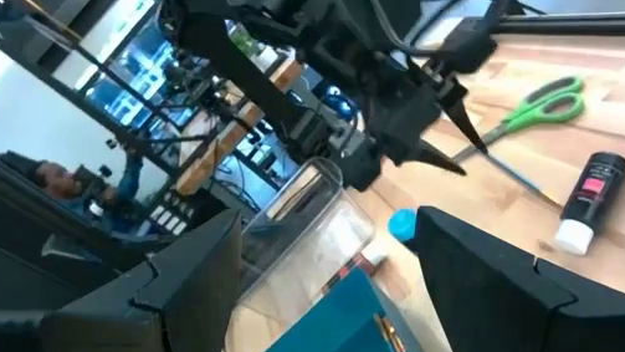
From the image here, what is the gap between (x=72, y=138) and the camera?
13.905ft

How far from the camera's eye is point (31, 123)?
4.12 meters

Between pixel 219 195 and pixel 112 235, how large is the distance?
116.3 cm

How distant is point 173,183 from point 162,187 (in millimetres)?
82

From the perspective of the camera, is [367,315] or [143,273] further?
[367,315]

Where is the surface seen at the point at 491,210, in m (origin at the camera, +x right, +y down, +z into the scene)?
(0.211, 0.041, 0.488)

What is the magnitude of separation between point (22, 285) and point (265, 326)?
2984mm

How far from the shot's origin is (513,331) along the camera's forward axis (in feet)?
0.23

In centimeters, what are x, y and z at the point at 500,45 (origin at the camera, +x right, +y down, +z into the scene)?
(31.7, -22.1, 68.5)

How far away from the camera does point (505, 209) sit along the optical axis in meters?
0.47

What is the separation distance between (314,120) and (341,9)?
0.39m

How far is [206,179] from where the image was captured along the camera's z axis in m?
1.75

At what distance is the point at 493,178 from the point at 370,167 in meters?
0.20

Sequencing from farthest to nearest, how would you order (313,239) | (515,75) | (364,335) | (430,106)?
(313,239) > (515,75) > (364,335) > (430,106)

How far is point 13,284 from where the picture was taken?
277.8cm

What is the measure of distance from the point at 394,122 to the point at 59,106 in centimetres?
473.8

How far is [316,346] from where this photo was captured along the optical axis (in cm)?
51.2

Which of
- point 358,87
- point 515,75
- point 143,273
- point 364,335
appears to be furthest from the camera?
point 515,75

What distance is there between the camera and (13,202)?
0.60 m

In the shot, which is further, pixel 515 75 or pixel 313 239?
pixel 313 239

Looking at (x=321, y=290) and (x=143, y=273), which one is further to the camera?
(x=321, y=290)

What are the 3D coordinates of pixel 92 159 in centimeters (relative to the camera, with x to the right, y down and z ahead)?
(-241.0, -17.7, 432.8)

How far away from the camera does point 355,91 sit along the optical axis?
37.6cm
